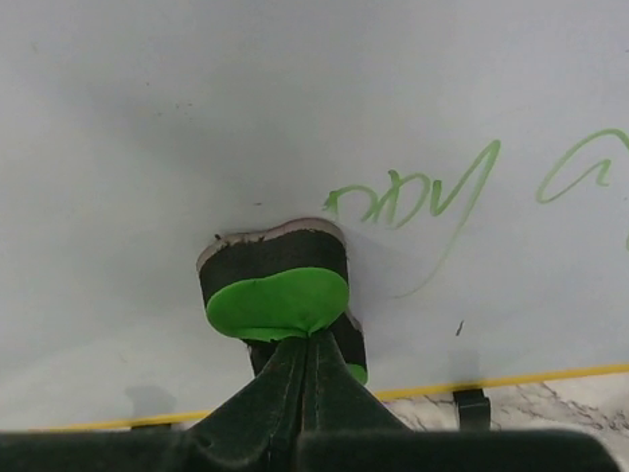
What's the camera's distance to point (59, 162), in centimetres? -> approximately 12.4 centimetres
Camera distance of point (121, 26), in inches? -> approximately 4.0 inches
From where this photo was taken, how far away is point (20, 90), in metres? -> approximately 0.110 metres
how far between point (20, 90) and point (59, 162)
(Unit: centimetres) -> approximately 1.9 centimetres
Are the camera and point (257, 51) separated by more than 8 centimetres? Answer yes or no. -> yes
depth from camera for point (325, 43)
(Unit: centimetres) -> approximately 10.4 centimetres
